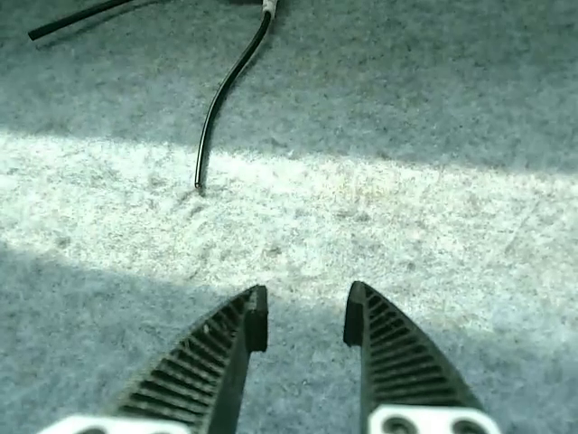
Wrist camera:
I want the one farther from the camera, the point at [129, 83] or the point at [107, 178].
Options: the point at [107, 178] | the point at [129, 83]
Answer: the point at [129, 83]
Please report the distance between the lens and the point at [100, 110].
Options: 63.4 cm | 102.7 cm | 39.2 cm | 24.2 cm
Answer: 24.2 cm
Is it more than 40 cm from the camera to the point at [200, 146]?
Options: No | Yes
Answer: No
